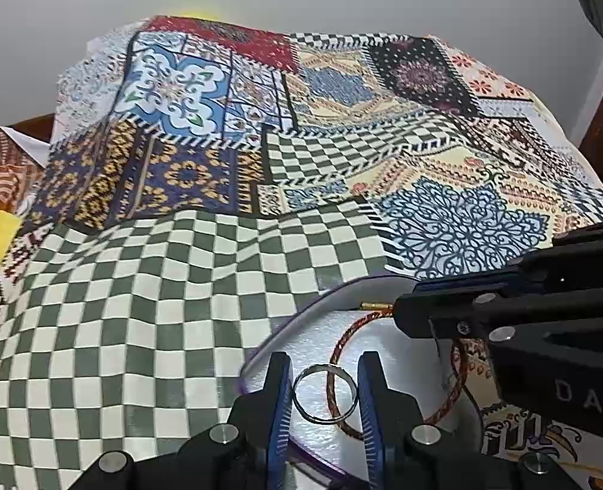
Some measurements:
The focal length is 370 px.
Depth comparison between the multicoloured patchwork bedspread near column 302, row 135 and pixel column 115, row 24: which is farther?
1: the multicoloured patchwork bedspread near column 302, row 135 2: pixel column 115, row 24
2
What's the straight distance from the multicoloured patchwork bedspread near column 302, row 135 over to pixel column 193, row 399?
1: 32 cm 2: 20 cm
1
What's the camera depth reading for pixel column 437, row 134?
1: 10 cm 2: 18 cm 3: 34 cm
3
How far is pixel column 461, row 78 from where the picture was taken?
1: 56 cm 2: 116 cm
1
Tell me the distance between the camera and pixel column 399, row 131.
1: 5 cm 2: 37 cm 3: 9 cm 4: 19 cm
2
